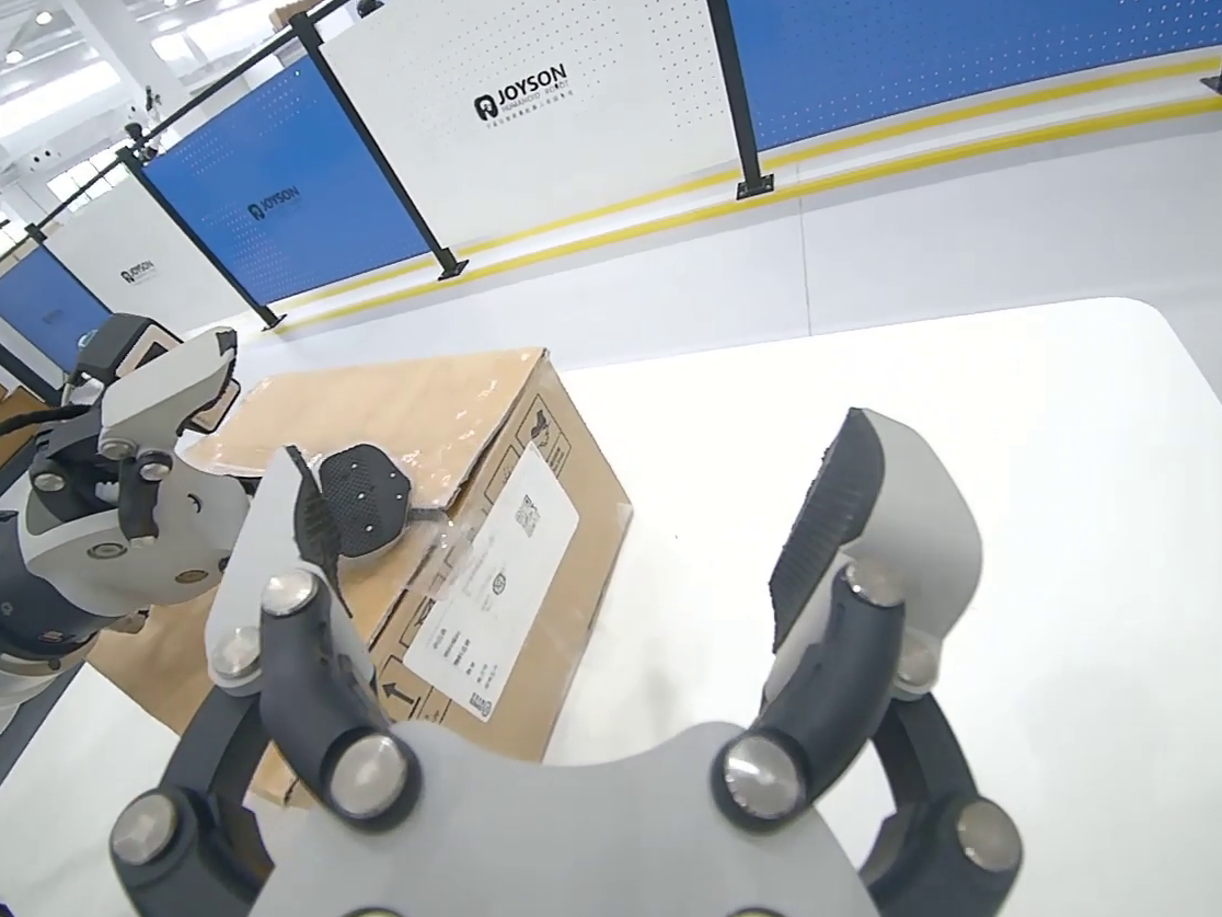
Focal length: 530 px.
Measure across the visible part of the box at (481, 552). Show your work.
Physical size ≈ 27.8 cm
Edges: (337, 369), (574, 670)
Apparent size = sqrt((574 - 337)^2 + (670 - 369)^2) = 383 px
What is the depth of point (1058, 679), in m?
0.247
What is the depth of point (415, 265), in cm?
273.1
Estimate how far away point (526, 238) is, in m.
2.465
